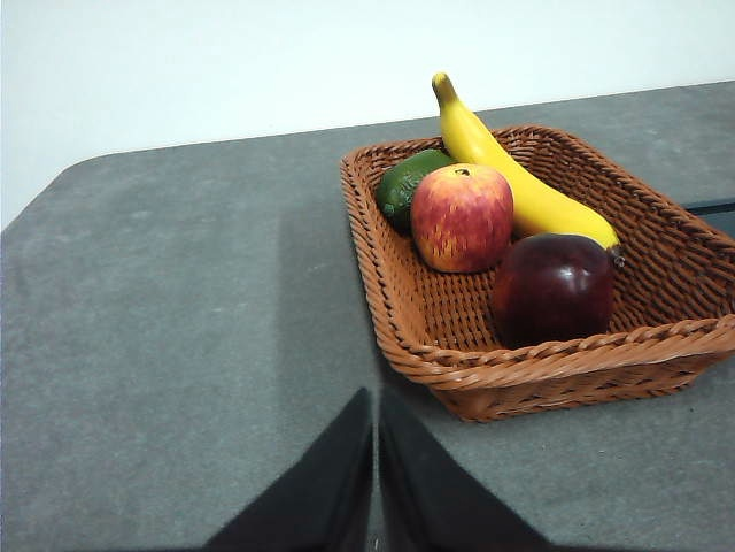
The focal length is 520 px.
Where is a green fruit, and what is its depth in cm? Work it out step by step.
Pixel: (394, 194)
Edges: (386, 218), (432, 148)
Span in the image = sqrt((432 - 386)^2 + (218 - 148)^2) = 84 px
Real span ≈ 6.9 cm
Distance from the camera = focal length * real span / span in the image = 520 * 6.9 / 84 = 42.7 cm
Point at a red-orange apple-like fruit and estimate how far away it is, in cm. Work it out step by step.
Pixel: (463, 200)
Edges: (462, 163), (462, 271)
Span in the image = 271 - 163 = 108 px
Real span ≈ 7.2 cm
Distance from the camera = focal length * real span / span in the image = 520 * 7.2 / 108 = 34.7 cm
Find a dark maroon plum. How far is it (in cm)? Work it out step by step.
Pixel: (552, 292)
Edges: (491, 296), (612, 277)
Span in the image = sqrt((612 - 491)^2 + (296 - 277)^2) = 122 px
Real span ≈ 6.2 cm
Distance from the camera = focal length * real span / span in the image = 520 * 6.2 / 122 = 26.4 cm
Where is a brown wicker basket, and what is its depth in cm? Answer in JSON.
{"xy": [672, 327], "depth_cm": 22.1}
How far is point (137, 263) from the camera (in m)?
0.428
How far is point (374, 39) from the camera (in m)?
0.657
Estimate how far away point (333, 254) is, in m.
0.419
